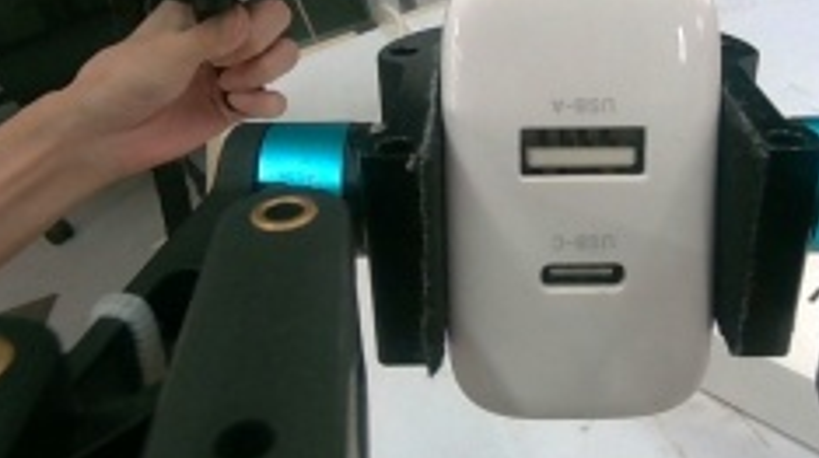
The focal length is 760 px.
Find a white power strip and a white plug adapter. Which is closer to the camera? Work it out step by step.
White power strip: at (764, 386), depth ≈ 21.8 cm
White plug adapter: at (579, 71), depth ≈ 9.5 cm
Compare the depths: 9.5 < 21.8
Answer: white plug adapter
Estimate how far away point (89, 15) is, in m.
1.979
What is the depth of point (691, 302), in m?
0.098
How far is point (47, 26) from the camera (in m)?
1.919
